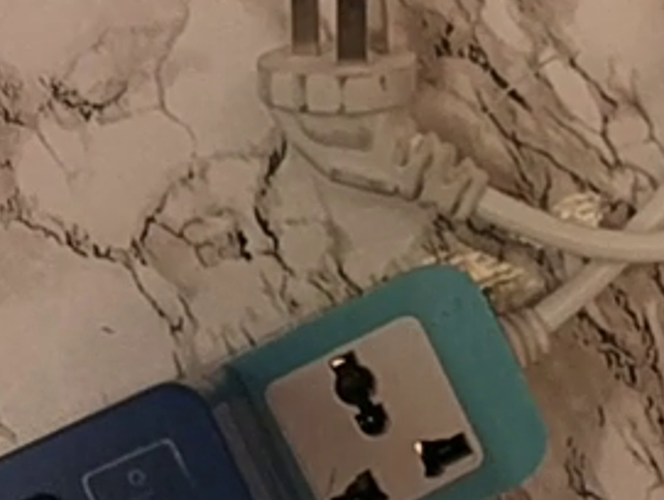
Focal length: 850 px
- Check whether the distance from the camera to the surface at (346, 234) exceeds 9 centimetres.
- Yes
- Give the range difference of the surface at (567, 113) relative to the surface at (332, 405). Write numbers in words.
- Four centimetres
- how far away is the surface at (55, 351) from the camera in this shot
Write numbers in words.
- Nineteen centimetres
